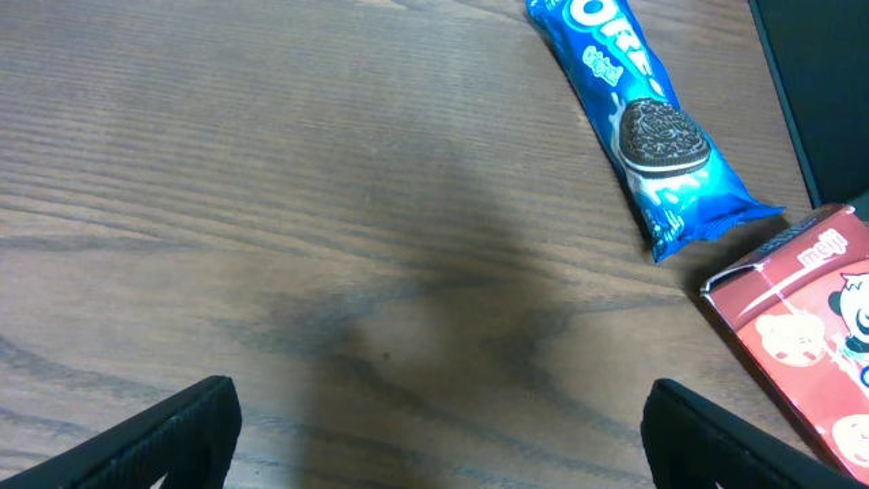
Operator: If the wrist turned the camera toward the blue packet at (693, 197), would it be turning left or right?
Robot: Right.
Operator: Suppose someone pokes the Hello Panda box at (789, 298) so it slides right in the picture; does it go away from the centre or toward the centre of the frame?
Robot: Away from the centre.
